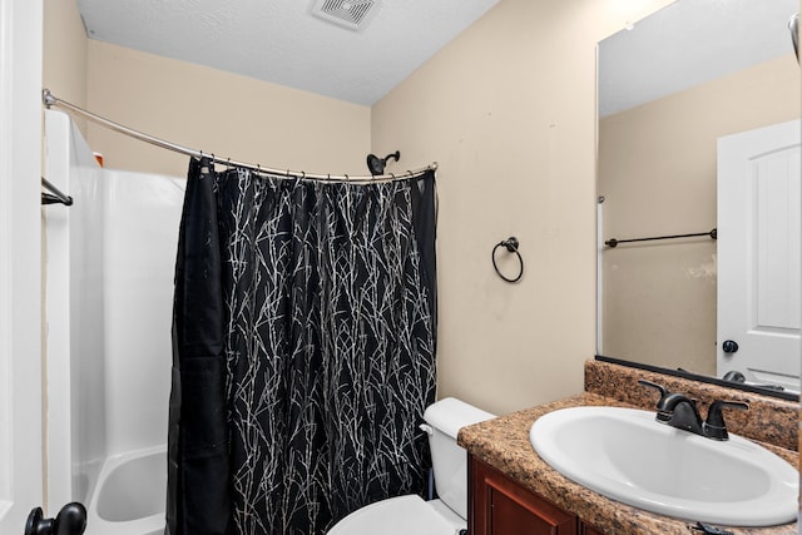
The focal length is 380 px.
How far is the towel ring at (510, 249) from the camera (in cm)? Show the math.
Opposite edges: (510, 236), (510, 284)
Actual size: about 19.4 cm
Size in pixels = 284 - 236 = 48 px
Depth = focal length * actual size / size in pixels = 380 * 19.4 / 48 = 153.6 cm
